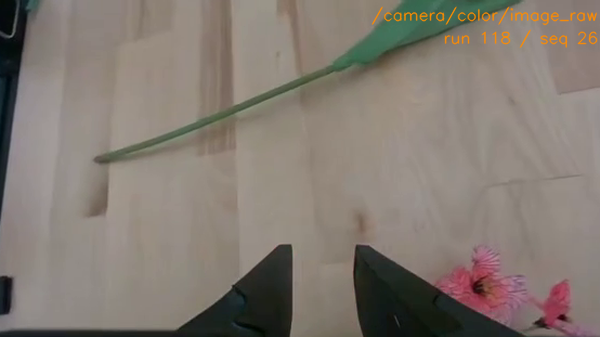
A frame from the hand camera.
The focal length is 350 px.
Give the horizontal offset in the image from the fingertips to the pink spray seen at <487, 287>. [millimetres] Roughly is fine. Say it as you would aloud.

Right: seventy-two millimetres.

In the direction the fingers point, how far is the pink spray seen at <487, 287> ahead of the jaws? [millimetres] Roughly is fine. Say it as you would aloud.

Twenty-nine millimetres.

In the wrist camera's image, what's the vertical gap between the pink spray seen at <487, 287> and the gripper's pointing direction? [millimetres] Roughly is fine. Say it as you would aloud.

Down: thirty-two millimetres.

